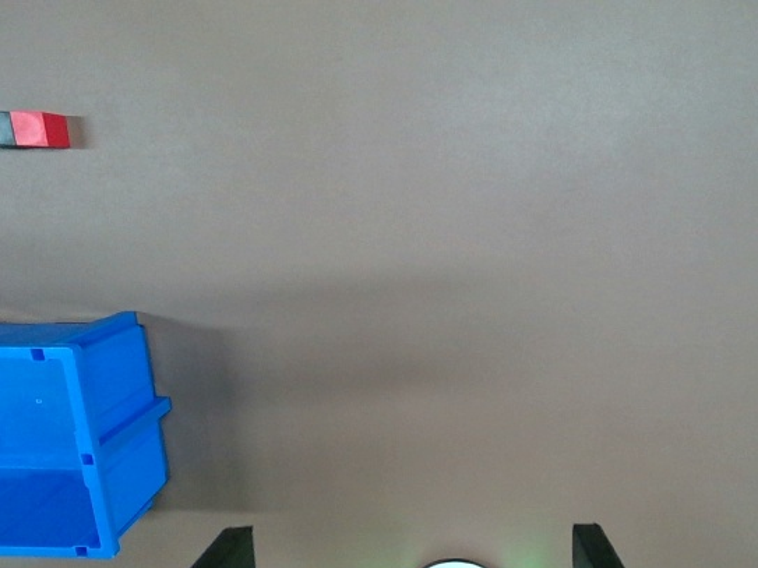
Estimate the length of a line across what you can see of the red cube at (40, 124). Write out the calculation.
Actual span ≈ 3.6 cm
Edges: (40, 112), (40, 147)
Apparent span = 147 − 112 = 35 px
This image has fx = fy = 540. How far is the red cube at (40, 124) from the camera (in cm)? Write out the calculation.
Distance from the camera = focal length × actual span ÷ apparent span = 540 × 3.6 ÷ 35 = 55.5 cm
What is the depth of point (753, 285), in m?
0.624
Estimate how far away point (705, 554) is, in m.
0.729
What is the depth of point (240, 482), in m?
0.737
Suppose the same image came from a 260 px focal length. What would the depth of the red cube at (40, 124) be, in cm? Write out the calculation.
Distance from the camera = focal length × actual span ÷ apparent span = 260 × 3.6 ÷ 35 = 26.7 cm
